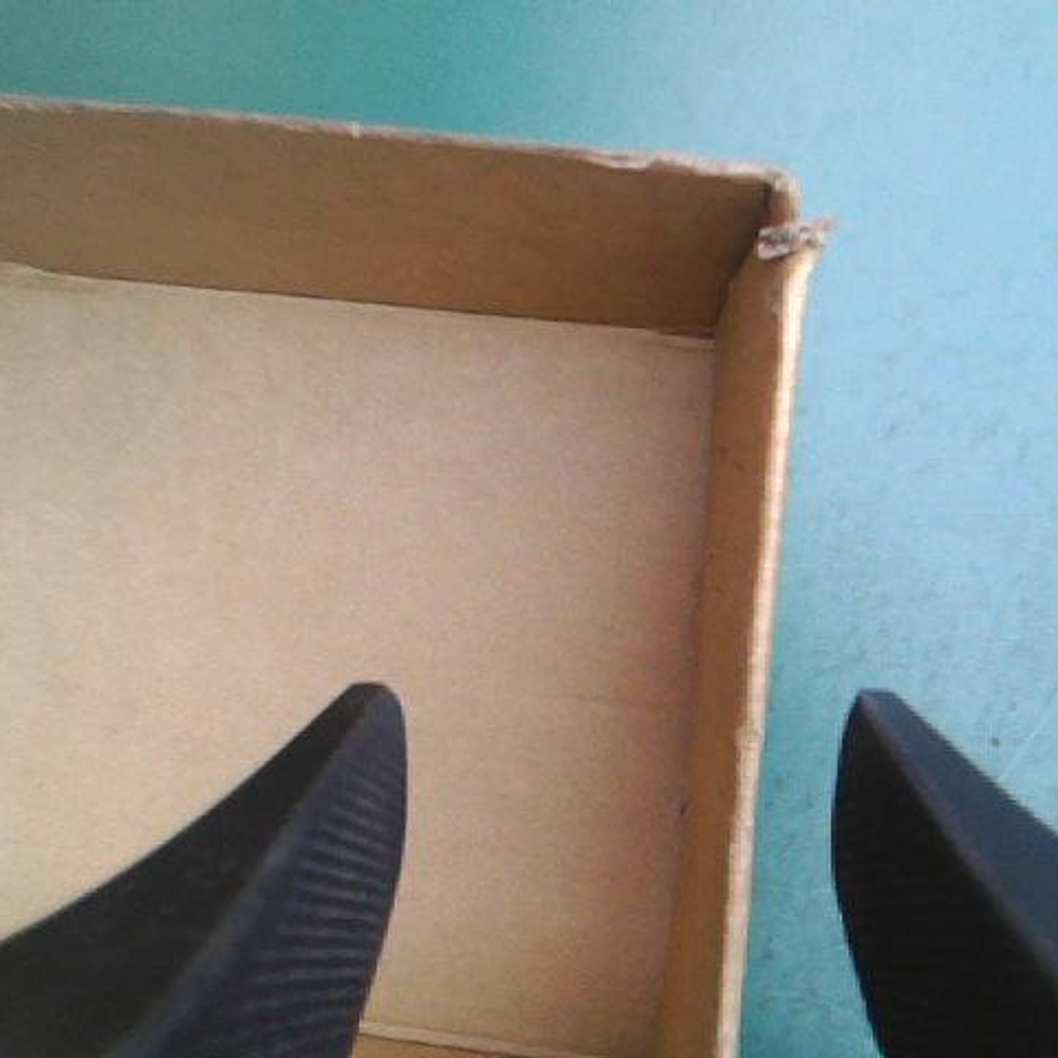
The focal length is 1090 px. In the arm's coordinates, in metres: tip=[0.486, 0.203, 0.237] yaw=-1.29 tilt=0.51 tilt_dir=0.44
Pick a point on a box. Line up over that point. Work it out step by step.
Box: at (298, 408)
Going straight down, the gripper lands at: (662, 693)
Gap right in the image ≈ -0.093 m
Gap up in the image ≈ 0.070 m
Image right, in the arm's axes = (cos(yaw), sin(yaw)) = (cos(-1.29), sin(-1.29)) = (0.277, -0.961)
Image up, in the arm's axes = (-sin(yaw), cos(yaw)) = (0.961, 0.277)
Move = gap right × image right + gap up × image up = -0.093 × (0.277, -0.961) + 0.070 × (0.961, 0.277) = (0.042, 0.109) m
Target = tip + move = (0.486, 0.203) + (0.042, 0.109) = (0.528, 0.312) m
Length of the move = √(0.042² + 0.109²) = 0.117 m
Already lined up (within 0.02 m)? 0.117 ≥ 0.02, so no
